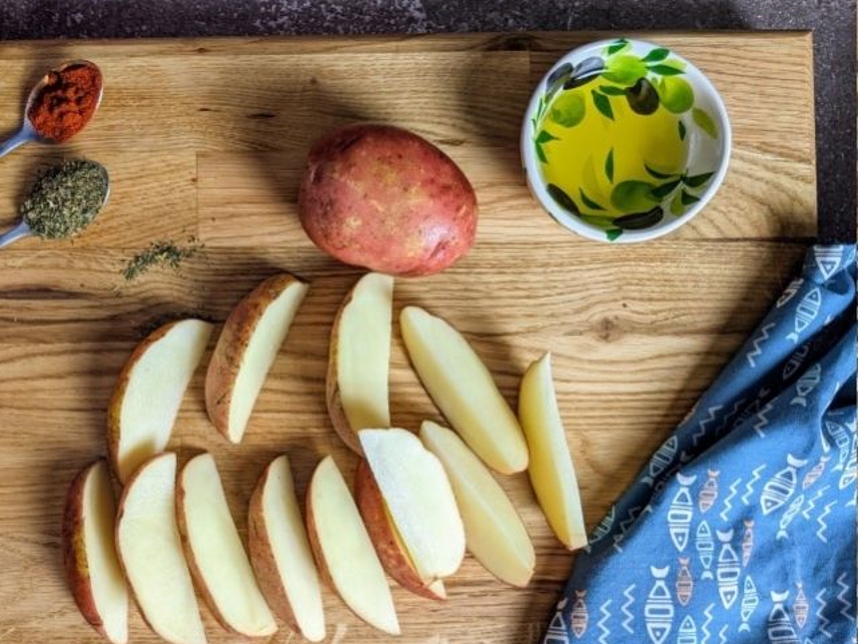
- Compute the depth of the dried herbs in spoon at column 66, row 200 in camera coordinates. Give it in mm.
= 651
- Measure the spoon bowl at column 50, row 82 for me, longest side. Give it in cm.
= 4.3
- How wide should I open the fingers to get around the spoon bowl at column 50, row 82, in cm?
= 2.9
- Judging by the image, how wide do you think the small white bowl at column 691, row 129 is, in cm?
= 8.9
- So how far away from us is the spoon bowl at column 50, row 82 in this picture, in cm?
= 65.5
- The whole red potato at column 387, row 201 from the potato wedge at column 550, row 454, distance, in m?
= 0.137
